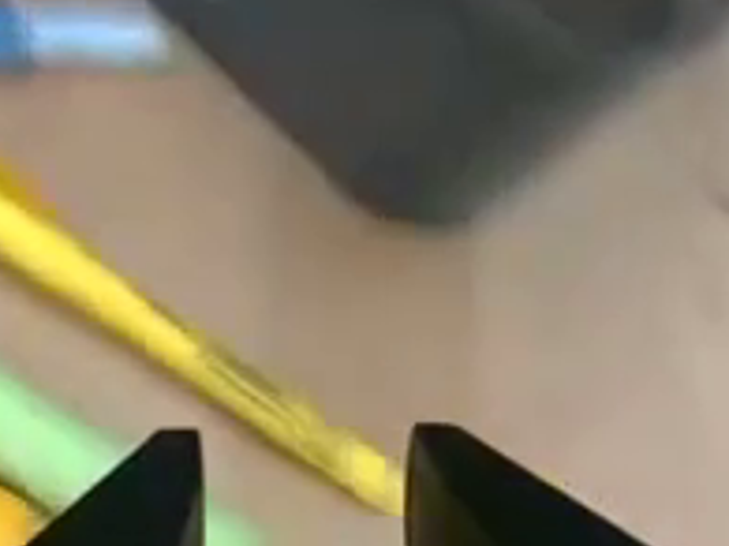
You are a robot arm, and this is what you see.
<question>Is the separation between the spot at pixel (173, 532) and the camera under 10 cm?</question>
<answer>Yes</answer>
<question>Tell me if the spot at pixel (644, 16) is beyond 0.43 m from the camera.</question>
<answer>No</answer>
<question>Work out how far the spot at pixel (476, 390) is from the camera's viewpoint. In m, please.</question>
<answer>0.262 m</answer>
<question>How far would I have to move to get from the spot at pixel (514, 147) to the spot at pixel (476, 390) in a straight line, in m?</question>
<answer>0.053 m</answer>
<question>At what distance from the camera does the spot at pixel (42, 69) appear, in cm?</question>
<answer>25.8 cm</answer>
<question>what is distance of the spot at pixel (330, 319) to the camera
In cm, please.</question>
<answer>25.7 cm</answer>
